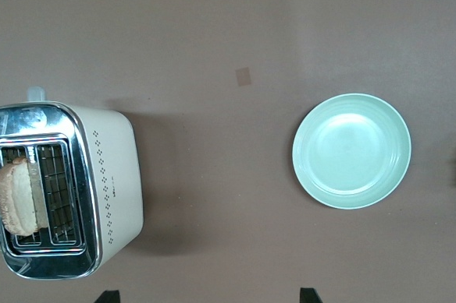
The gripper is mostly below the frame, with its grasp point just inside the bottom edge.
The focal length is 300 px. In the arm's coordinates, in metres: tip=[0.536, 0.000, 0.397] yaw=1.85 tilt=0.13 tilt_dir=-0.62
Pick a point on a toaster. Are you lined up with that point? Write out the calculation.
Toaster: at (82, 147)
Where the gripper would land: (248, 178)
Error right in the picture ≈ -0.207 m
Error up in the picture ≈ 0.071 m
Picture right, in the arm's axes = (cos(yaw), sin(yaw)) = (cos(1.85), sin(1.85)) = (-0.276, 0.961)
Picture up, in the arm's axes = (-sin(yaw), cos(yaw)) = (-0.961, -0.276)
Move = error right × picture right + error up × picture up = -0.207 × (-0.276, 0.961) + 0.071 × (-0.961, -0.276) = (-0.011, -0.219) m
Goal = tip + move = (0.536, 0.000) + (-0.011, -0.219) = (0.525, -0.219) m
Distance to move = √((-0.011)² + (-0.219)²) = 0.219 m
Lined up (within 0.02 m)? 0.219 ≥ 0.02, so no
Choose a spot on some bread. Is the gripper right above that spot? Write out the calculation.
Bread: at (19, 192)
Where the gripper would land: (248, 178)
Error right in the picture ≈ -0.281 m
Error up in the picture ≈ 0.016 m, after correcting for the viewing angle (in raw pixels, the point is below the landing spot)
Picture right, in the arm's axes = (cos(yaw), sin(yaw)) = (cos(1.85), sin(1.85)) = (-0.276, 0.961)
Picture up, in the arm's axes = (-sin(yaw), cos(yaw)) = (-0.961, -0.276)
Move = error right × picture right + error up × picture up = -0.281 × (-0.276, 0.961) + 0.016 × (-0.961, -0.276) = (0.062, -0.274) m
Goal = tip + move = (0.536, 0.000) + (0.062, -0.274) = (0.598, -0.274) m
Distance to move = √(0.062² + (-0.274)²) = 0.281 m
Lined up (within 0.02 m)? 0.281 ≥ 0.02, so no
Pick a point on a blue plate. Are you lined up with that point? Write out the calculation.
Blue plate: at (352, 141)
Where the gripper would land: (248, 178)
Error right in the picture ≈ 0.183 m
Error up in the picture ≈ 0.066 m
Picture right, in the arm's axes = (cos(yaw), sin(yaw)) = (cos(1.85), sin(1.85)) = (-0.276, 0.961)
Picture up, in the arm's axes = (-sin(yaw), cos(yaw)) = (-0.961, -0.276)
Move = error right × picture right + error up × picture up = 0.183 × (-0.276, 0.961) + 0.066 × (-0.961, -0.276) = (-0.114, 0.158) m
Goal = tip + move = (0.536, 0.000) + (-0.114, 0.158) = (0.422, 0.158) m
Distance to move = √((-0.114)² + 0.158²) = 0.195 m
Lined up (within 0.02 m)? 0.195 ≥ 0.02, so no
